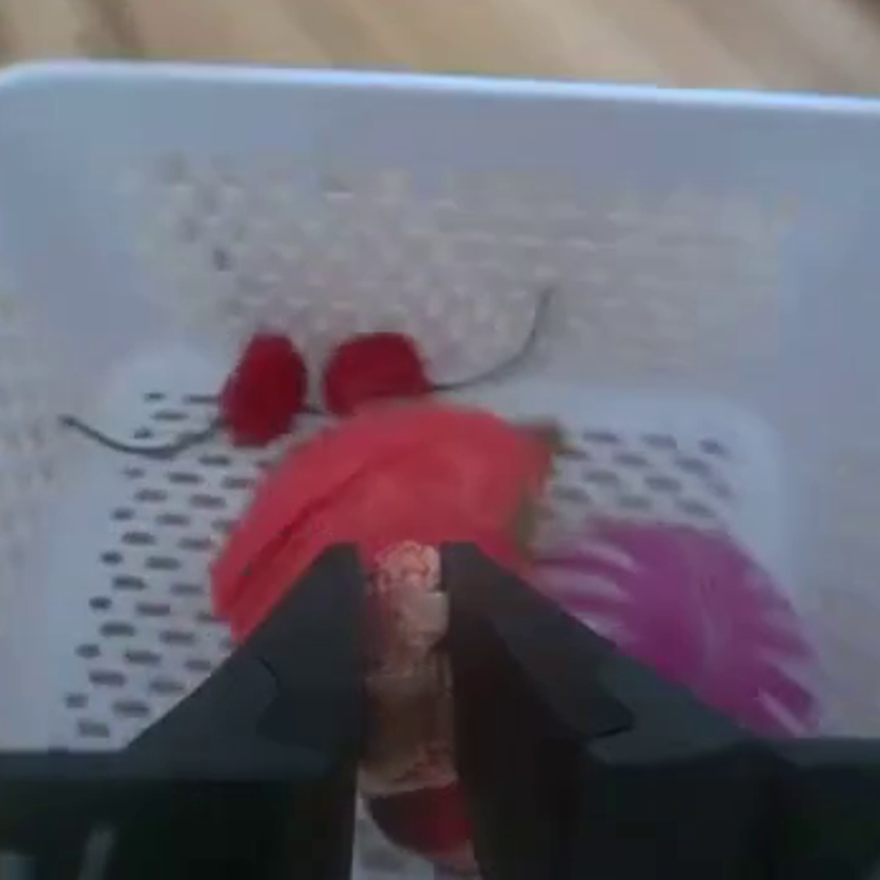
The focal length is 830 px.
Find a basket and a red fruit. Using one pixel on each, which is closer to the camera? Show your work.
Basket: at (830, 371), depth ≈ 17.1 cm
Red fruit: at (267, 386), depth ≈ 20.0 cm
Comparison: 17.1 < 20.0
Answer: basket
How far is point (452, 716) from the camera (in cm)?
9.2
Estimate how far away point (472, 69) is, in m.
0.26
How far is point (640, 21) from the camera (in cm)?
26.8
